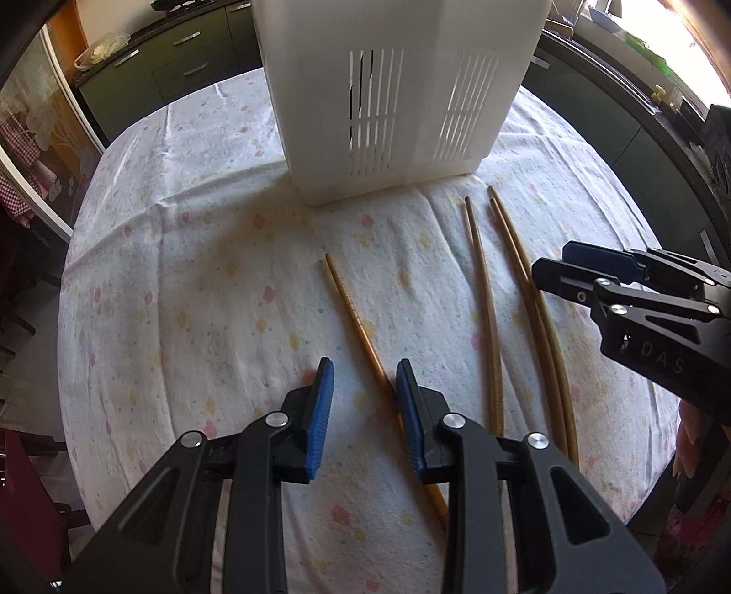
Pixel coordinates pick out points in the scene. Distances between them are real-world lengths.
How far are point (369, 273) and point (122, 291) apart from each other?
0.168 m

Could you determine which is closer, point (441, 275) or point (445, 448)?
point (445, 448)

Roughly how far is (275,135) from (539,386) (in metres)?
0.254

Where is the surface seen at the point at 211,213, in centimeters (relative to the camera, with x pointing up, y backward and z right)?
(5.8, -16.2, -10.1)

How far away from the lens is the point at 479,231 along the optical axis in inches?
6.22

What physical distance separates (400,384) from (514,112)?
1.034 feet

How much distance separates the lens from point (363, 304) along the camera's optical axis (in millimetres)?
142

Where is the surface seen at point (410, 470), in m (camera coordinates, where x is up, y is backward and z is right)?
(-0.079, -0.112, 0.022)

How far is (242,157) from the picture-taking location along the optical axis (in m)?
0.183

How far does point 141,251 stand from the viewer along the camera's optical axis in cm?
15.1

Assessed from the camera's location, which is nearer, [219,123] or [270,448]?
[270,448]

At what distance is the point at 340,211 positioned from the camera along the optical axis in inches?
6.34

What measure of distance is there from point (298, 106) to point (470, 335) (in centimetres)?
13.6

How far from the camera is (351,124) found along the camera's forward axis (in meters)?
0.114

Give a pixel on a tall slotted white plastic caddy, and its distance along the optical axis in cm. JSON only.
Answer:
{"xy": [393, 92], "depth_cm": 10.1}

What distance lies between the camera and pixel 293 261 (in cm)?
15.0

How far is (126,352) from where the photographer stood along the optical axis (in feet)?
0.411

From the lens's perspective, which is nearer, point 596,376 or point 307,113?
point 307,113
